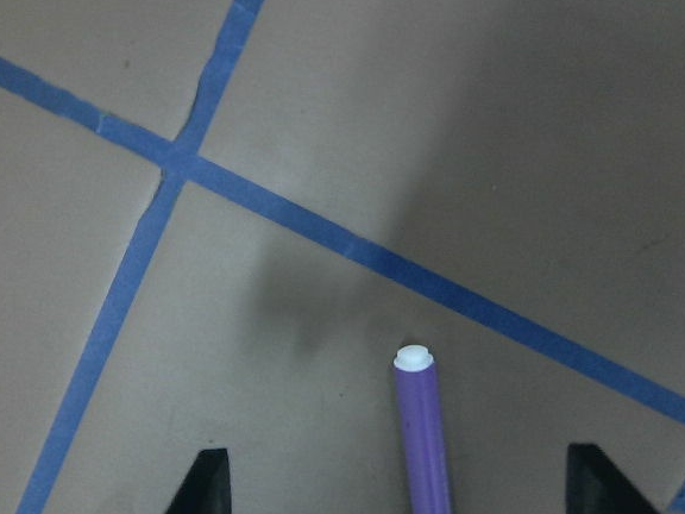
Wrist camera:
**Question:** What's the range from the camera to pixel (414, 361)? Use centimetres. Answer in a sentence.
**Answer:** The camera sees pixel (414, 361) at a depth of 20.4 centimetres.

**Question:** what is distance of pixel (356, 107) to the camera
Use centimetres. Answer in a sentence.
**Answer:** Pixel (356, 107) sits 19.7 centimetres from the camera.

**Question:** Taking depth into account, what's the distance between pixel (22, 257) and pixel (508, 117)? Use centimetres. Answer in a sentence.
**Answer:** The actual distance between pixel (22, 257) and pixel (508, 117) is close to 18.8 centimetres.

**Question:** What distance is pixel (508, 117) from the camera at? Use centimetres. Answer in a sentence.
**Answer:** From the lens, pixel (508, 117) is about 19.5 centimetres away.

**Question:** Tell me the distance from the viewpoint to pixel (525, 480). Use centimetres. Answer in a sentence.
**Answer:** Seen from the camera, pixel (525, 480) lies at a depth of 21.9 centimetres.

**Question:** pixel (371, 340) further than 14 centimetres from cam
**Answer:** yes

